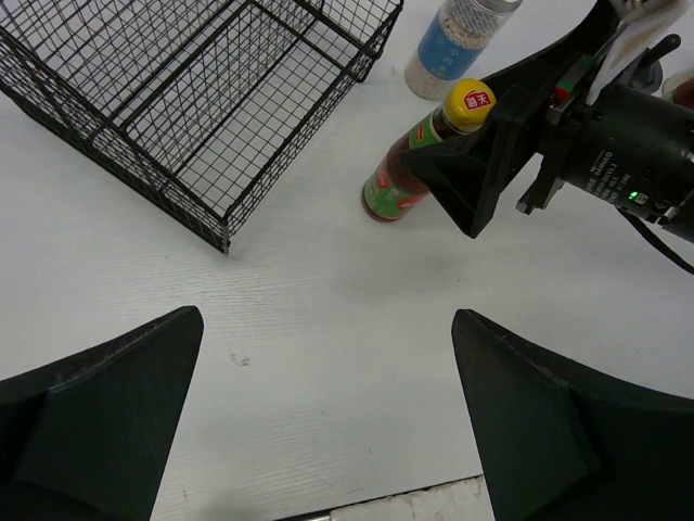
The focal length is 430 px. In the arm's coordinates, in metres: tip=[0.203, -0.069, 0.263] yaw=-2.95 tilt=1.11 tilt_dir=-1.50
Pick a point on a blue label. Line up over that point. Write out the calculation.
Blue label: pixel (447, 60)
Going straight down, the gripper lands at: (271, 342)
Error right in the picture ≈ 0.155 m
Error up in the picture ≈ 0.274 m
Picture right, in the arm's axes = (cos(yaw), sin(yaw)) = (cos(-2.95), sin(-2.95)) = (-0.982, -0.190)
Picture up, in the arm's axes = (-sin(yaw), cos(yaw)) = (0.190, -0.982)
Move = error right × picture right + error up × picture up = 0.155 × (-0.982, -0.190) + 0.274 × (0.190, -0.982) = (-0.100, -0.299) m
New position = tip + move = (0.203, -0.069) + (-0.100, -0.299) = (0.103, -0.368) m
Length of the move = √((-0.100)² + (-0.299)²) = 0.315 m
Lined up before the move (within 0.02 m)? 0.315 ≥ 0.02, so no
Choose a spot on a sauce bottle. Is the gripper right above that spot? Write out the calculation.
Sauce bottle: pixel (392, 192)
Going straight down, the gripper lands at: (271, 342)
Error right in the picture ≈ 0.095 m
Error up in the picture ≈ 0.129 m
Picture right, in the arm's axes = (cos(yaw), sin(yaw)) = (cos(-2.95), sin(-2.95)) = (-0.982, -0.190)
Picture up, in the arm's axes = (-sin(yaw), cos(yaw)) = (0.190, -0.982)
Move = error right × picture right + error up × picture up = 0.095 × (-0.982, -0.190) + 0.129 × (0.190, -0.982) = (-0.069, -0.145) m
New position = tip + move = (0.203, -0.069) + (-0.069, -0.145) = (0.134, -0.214) m
Length of the move = √((-0.069)² + (-0.145)²) = 0.161 m
Lined up (within 0.02 m)? 0.161 ≥ 0.02, so no
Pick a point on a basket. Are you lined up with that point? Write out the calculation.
Basket: pixel (193, 98)
Going straight down, the gripper lands at: (271, 342)
Error right in the picture ≈ -0.086 m
Error up in the picture ≈ 0.237 m
Picture right, in the arm's axes = (cos(yaw), sin(yaw)) = (cos(-2.95), sin(-2.95)) = (-0.982, -0.190)
Picture up, in the arm's axes = (-sin(yaw), cos(yaw)) = (0.190, -0.982)
Move = error right × picture right + error up × picture up = -0.086 × (-0.982, -0.190) + 0.237 × (0.190, -0.982) = (0.129, -0.216) m
New position = tip + move = (0.203, -0.069) + (0.129, -0.216) = (0.332, -0.285) m
Length of the move = √(0.129² + (-0.216)²) = 0.252 m
Lined up (within 0.02 m)? 0.252 ≥ 0.02, so no
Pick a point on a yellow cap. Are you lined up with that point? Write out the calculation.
Yellow cap: pixel (468, 103)
Going straight down, the gripper lands at: (271, 342)
Error right in the picture ≈ 0.102 m
Error up in the picture ≈ 0.142 m
Picture right, in the arm's axes = (cos(yaw), sin(yaw)) = (cos(-2.95), sin(-2.95)) = (-0.982, -0.190)
Picture up, in the arm's axes = (-sin(yaw), cos(yaw)) = (0.190, -0.982)
Move = error right × picture right + error up × picture up = 0.102 × (-0.982, -0.190) + 0.142 × (0.190, -0.982) = (-0.073, -0.159) m
New position = tip + move = (0.203, -0.069) + (-0.073, -0.159) = (0.130, -0.228) m
Length of the move = √((-0.073)² + (-0.159)²) = 0.175 m
Lined up (within 0.02 m)? 0.175 ≥ 0.02, so no
